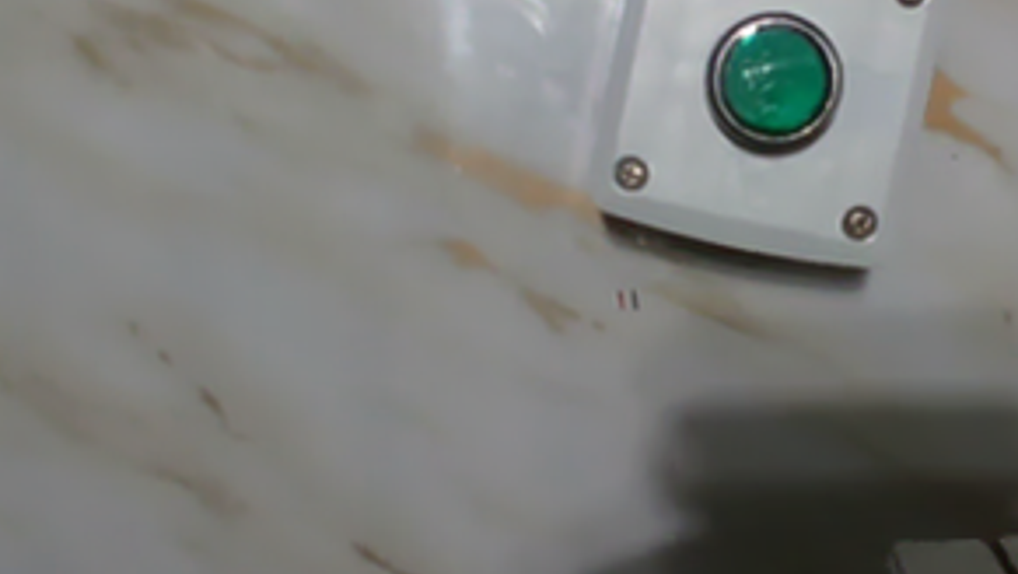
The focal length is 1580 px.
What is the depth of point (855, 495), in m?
0.429
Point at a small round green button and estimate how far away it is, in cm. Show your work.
Position in the image: (774, 82)
Edges: (774, 15), (774, 155)
Apparent size = 155 − 15 = 140 px
Physical size ≈ 3.0 cm
Distance from the camera = focal length × physical size ÷ apparent size = 1580 × 3.0 ÷ 140 = 33.9 cm
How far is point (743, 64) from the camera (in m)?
0.340
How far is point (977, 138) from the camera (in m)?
0.424
